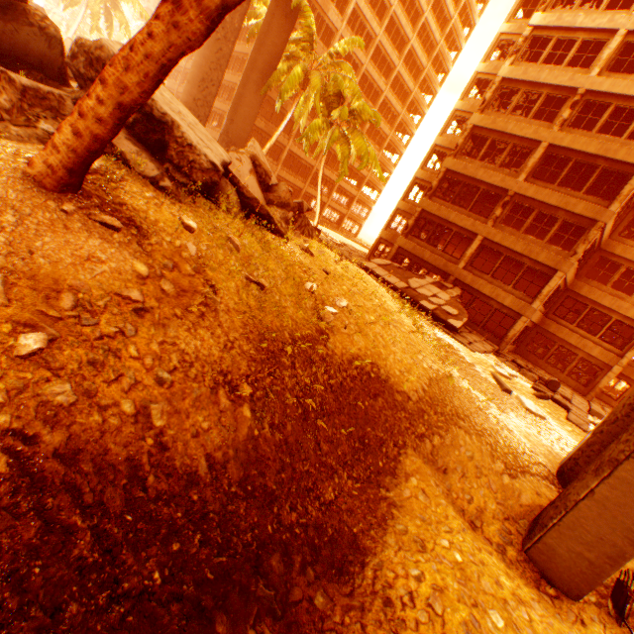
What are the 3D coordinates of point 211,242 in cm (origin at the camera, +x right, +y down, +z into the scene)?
(-185, -131, 556)

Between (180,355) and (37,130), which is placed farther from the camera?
(37,130)

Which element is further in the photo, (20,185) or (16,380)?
(20,185)

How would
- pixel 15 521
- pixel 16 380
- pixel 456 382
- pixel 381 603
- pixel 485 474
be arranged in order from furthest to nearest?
pixel 456 382 → pixel 485 474 → pixel 381 603 → pixel 16 380 → pixel 15 521

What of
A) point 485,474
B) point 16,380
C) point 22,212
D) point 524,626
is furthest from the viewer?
point 485,474

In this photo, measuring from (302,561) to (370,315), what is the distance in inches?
253

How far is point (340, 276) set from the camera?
10.1 m

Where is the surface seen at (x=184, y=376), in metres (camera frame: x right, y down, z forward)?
(-1.70, 0.77, 4.07)

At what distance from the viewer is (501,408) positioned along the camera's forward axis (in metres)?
11.1

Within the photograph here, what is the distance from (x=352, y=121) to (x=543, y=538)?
67.0 ft

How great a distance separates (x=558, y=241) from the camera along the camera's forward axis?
81.8 feet

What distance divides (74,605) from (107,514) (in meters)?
0.59

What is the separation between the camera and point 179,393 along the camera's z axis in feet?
12.9

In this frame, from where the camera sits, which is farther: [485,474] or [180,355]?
[485,474]

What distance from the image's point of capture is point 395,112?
143 ft

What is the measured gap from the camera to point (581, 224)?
17375 mm

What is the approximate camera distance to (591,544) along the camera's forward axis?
6094 mm

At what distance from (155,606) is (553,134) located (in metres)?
25.3

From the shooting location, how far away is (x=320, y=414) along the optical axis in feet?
20.5

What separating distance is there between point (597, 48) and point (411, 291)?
1808 cm

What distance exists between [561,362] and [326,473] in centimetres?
3221

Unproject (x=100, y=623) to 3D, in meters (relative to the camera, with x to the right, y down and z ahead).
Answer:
(-1.66, 2.35, 2.43)

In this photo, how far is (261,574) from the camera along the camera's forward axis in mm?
3896
